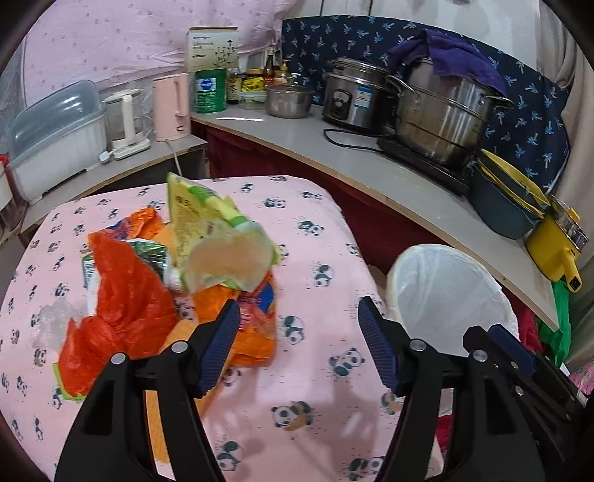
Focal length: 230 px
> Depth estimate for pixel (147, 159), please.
Estimated at 548 millimeters.
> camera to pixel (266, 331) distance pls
Its depth is about 205 millimeters.
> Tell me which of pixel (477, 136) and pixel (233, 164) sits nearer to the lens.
Going with pixel (477, 136).
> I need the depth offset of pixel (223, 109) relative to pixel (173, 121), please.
About 152 millimeters further away.
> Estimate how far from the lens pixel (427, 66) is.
Roughly 357 millimeters.
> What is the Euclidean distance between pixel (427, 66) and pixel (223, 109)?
Around 750 millimeters, point to point.
